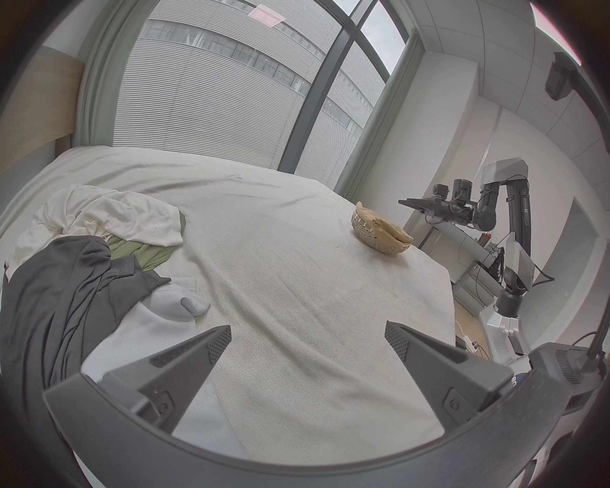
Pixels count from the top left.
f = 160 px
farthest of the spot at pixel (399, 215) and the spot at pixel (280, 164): spot at pixel (399, 215)
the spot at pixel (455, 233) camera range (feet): 5.7
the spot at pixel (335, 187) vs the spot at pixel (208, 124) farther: spot at pixel (335, 187)
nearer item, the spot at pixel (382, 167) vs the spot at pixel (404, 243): spot at pixel (404, 243)
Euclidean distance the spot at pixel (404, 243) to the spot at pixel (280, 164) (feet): 4.3
